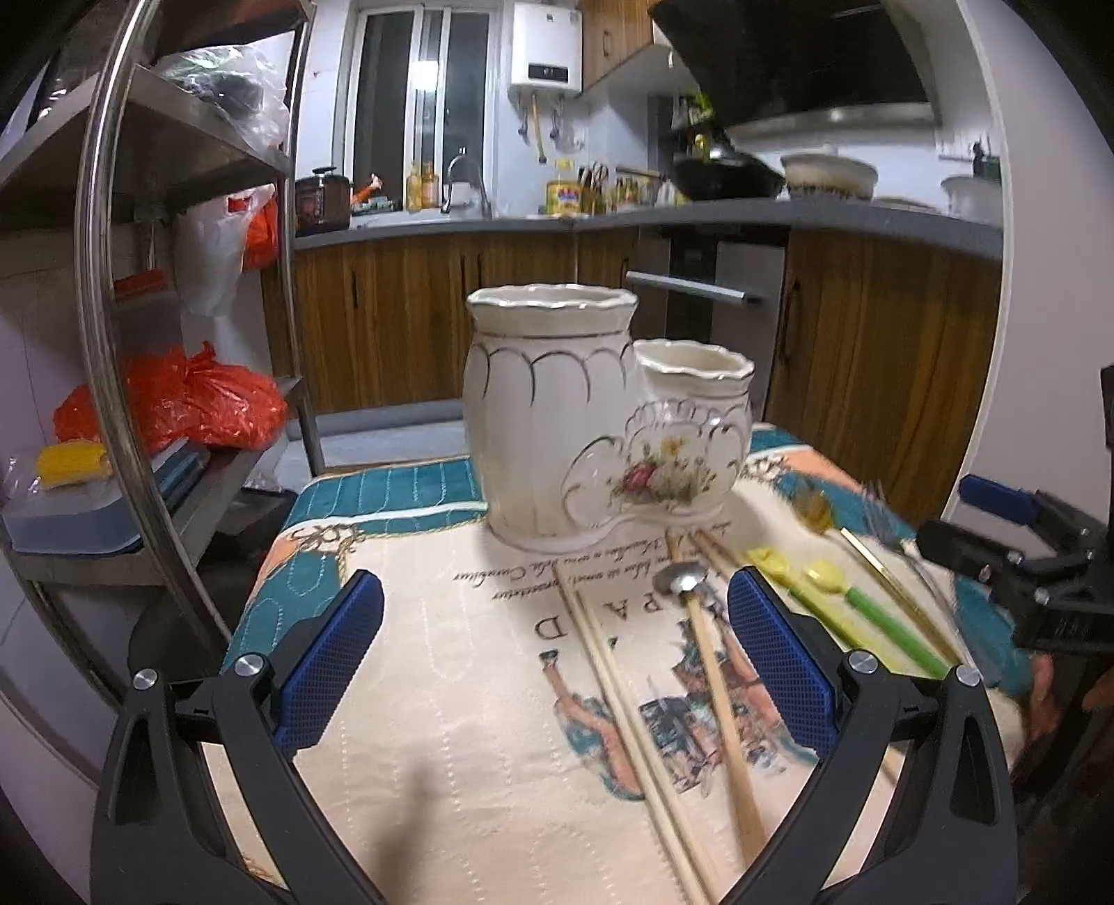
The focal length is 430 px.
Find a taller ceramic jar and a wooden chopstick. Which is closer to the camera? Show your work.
Taller ceramic jar: pixel (551, 372), depth ~ 18.2 cm
Wooden chopstick: pixel (609, 683), depth ~ 15.6 cm
Compare the depths: 15.6 < 18.2
Closer to the camera: wooden chopstick
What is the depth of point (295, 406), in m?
0.670
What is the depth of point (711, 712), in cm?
13.9
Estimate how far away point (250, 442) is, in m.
0.437
